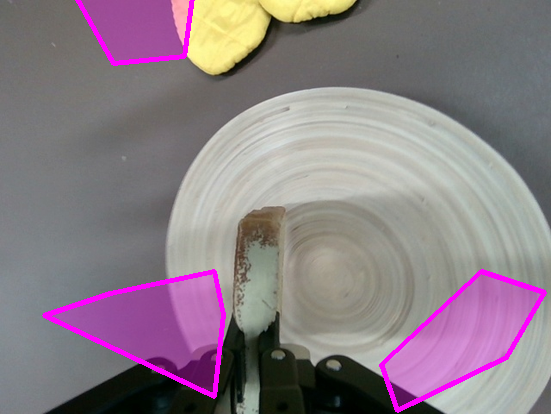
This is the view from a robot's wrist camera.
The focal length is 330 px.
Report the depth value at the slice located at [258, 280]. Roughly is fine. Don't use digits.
five inches
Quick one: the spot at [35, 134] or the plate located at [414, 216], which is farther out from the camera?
the spot at [35, 134]
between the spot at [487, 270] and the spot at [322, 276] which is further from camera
the spot at [322, 276]
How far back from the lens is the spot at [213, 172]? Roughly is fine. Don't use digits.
eleven inches
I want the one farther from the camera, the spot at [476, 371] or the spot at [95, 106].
the spot at [95, 106]
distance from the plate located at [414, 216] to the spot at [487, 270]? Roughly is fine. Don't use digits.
two inches
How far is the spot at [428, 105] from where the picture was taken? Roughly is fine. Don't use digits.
ten inches
